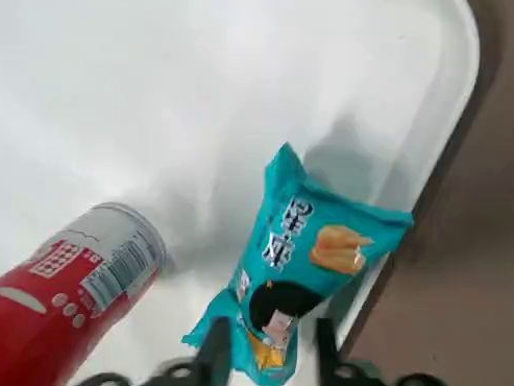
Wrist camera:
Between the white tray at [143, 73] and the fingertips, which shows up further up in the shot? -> the white tray at [143, 73]
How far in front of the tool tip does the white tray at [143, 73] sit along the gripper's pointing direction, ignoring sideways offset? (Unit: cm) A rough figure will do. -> 3cm
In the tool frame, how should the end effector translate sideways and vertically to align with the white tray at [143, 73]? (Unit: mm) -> left by 59mm; up by 105mm
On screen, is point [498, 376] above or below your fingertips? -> below
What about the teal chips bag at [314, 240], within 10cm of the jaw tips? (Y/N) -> Y
